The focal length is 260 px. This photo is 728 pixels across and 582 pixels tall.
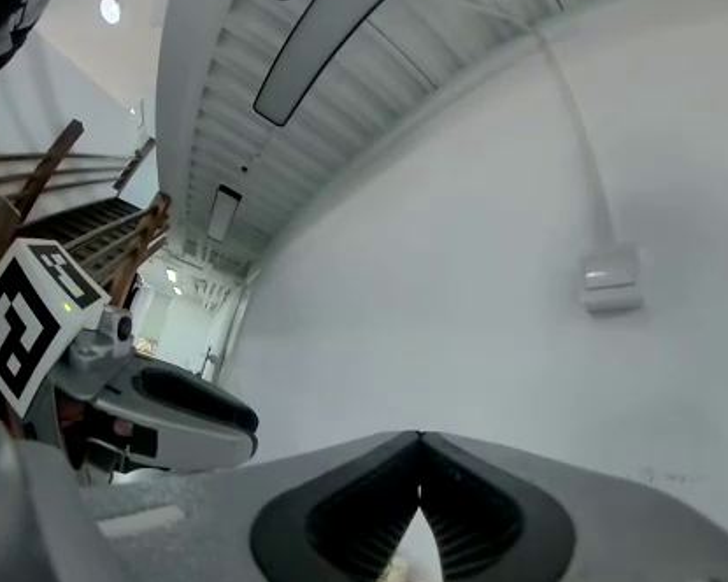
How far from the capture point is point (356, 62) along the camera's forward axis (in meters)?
1.133

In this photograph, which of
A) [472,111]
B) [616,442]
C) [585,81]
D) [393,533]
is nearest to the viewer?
[393,533]

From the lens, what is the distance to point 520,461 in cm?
6.0

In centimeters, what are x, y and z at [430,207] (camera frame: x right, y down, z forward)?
(18.5, -24.2, 72.3)

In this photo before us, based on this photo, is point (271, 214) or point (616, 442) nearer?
point (616, 442)

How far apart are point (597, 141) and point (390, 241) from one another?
2.040ft

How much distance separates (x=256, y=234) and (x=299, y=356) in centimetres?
267.2

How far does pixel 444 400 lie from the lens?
0.442 metres

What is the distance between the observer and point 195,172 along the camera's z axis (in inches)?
93.83

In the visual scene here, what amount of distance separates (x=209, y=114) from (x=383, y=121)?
1308 millimetres

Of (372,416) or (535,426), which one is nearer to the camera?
(535,426)

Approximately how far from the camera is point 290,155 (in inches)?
75.34

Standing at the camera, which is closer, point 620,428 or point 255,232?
point 620,428

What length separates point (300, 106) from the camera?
1.479 meters

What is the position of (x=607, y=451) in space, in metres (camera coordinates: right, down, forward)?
(0.284, 0.198, 0.199)

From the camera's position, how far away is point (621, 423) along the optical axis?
198 millimetres

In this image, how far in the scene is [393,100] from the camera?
50.83 inches

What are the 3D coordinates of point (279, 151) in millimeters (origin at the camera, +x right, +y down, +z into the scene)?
(-668, -1050, 1907)

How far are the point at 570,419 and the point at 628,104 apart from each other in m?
0.613

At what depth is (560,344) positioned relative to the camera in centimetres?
30.5

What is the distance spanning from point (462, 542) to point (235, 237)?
145.59 inches

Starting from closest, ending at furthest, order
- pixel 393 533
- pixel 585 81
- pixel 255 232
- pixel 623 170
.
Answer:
pixel 393 533, pixel 623 170, pixel 585 81, pixel 255 232

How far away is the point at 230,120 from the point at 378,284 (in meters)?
1.831
